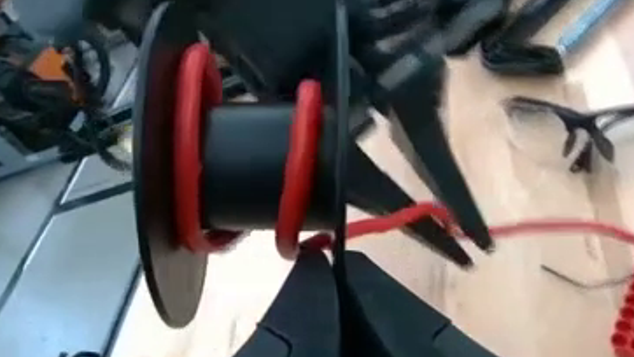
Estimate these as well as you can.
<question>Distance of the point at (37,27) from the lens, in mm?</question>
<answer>That's 218 millimetres.</answer>
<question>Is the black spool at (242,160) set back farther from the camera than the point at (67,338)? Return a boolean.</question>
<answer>false</answer>
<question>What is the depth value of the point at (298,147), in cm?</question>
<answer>I'd estimate 11.0 centimetres.</answer>
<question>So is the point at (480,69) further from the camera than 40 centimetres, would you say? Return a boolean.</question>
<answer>true</answer>
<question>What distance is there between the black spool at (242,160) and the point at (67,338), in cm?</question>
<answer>209.3 centimetres or so.</answer>
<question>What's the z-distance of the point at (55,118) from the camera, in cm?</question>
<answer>Its depth is about 79.3 centimetres.</answer>
